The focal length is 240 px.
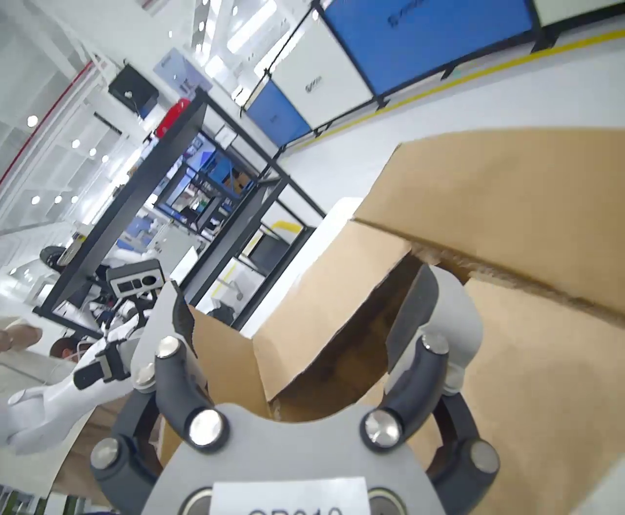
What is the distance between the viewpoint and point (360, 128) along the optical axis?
2.602 meters

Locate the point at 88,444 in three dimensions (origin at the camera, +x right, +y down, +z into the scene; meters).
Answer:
(-0.593, 0.497, 0.594)

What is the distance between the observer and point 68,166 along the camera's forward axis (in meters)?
4.218

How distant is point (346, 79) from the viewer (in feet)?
8.387

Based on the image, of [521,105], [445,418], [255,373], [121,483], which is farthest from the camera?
[521,105]

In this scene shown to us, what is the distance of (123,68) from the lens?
259.9 centimetres

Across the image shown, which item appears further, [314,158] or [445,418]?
[314,158]

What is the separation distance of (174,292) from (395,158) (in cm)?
32.2

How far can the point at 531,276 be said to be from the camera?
0.486 ft

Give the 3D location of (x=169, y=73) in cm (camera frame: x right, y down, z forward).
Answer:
(-182.4, -248.4, 293.6)

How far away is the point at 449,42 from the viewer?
166.5 centimetres

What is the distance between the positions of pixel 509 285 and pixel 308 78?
11.647ft

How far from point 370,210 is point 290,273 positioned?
1.396 ft

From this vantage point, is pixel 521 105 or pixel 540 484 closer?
pixel 540 484

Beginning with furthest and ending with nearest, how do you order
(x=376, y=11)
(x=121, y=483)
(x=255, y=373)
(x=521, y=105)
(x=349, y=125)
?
(x=349, y=125)
(x=376, y=11)
(x=521, y=105)
(x=255, y=373)
(x=121, y=483)

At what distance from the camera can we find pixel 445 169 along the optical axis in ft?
0.799

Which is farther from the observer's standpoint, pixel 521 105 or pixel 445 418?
pixel 521 105

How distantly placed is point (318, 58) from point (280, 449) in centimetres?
339.2

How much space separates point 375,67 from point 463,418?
3.012m

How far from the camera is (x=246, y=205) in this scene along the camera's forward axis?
1052 millimetres

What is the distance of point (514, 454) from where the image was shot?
11.1 cm

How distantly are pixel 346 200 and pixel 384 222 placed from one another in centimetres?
45.0

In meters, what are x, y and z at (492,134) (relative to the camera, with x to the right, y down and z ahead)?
(0.180, -0.122, 0.215)
